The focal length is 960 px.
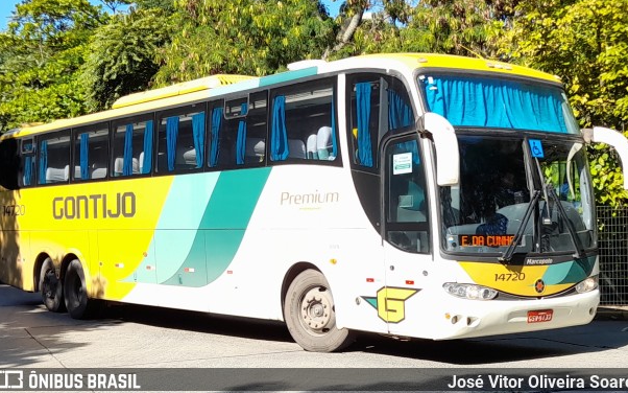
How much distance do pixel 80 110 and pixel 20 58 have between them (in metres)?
7.38

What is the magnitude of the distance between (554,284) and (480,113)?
6.93 feet

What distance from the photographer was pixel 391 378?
9.76 m

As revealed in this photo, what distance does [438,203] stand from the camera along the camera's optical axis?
33.6 feet

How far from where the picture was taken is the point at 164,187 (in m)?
14.9

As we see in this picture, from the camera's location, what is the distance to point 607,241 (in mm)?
18492

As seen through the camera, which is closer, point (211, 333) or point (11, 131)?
point (211, 333)

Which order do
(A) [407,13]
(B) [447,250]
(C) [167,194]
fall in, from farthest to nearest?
(A) [407,13]
(C) [167,194]
(B) [447,250]

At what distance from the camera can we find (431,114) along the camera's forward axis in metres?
10.0

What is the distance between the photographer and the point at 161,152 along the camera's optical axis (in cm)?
1512

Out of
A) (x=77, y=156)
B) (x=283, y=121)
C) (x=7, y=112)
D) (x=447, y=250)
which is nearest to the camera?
(x=447, y=250)

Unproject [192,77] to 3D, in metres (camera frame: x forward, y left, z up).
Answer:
(25.99, 3.30, 3.21)

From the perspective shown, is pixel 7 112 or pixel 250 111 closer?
pixel 250 111

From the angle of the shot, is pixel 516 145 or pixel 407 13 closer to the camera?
pixel 516 145

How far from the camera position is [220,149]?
13.7 m

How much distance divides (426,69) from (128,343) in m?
5.94

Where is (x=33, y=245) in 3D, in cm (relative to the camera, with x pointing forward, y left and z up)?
(1897, 554, -96)

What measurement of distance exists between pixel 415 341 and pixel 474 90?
4.14 m

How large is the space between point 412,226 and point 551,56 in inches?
320

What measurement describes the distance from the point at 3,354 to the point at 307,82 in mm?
5316

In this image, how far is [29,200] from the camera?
62.8ft

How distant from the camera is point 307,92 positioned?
12.3 meters

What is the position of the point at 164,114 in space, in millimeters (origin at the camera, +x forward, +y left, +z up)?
(15211, 2377, 1300)
